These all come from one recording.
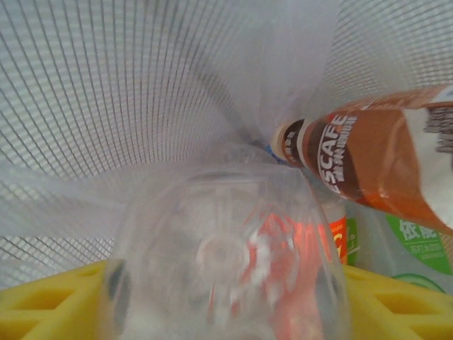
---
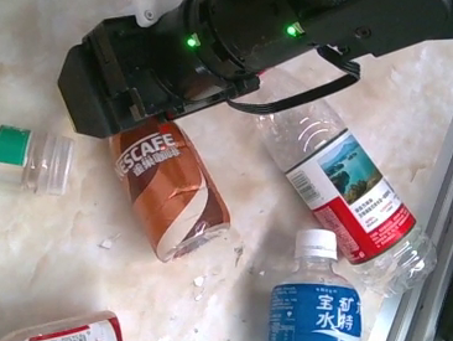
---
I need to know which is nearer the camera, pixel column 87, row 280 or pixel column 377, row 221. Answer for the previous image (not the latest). Pixel column 87, row 280
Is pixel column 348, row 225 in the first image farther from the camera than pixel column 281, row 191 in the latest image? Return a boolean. False
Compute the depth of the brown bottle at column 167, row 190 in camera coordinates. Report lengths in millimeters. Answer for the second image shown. 316 millimeters
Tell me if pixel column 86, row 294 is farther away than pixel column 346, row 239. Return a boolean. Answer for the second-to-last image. False
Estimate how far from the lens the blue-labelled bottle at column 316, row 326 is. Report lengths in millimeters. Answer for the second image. 324 millimeters
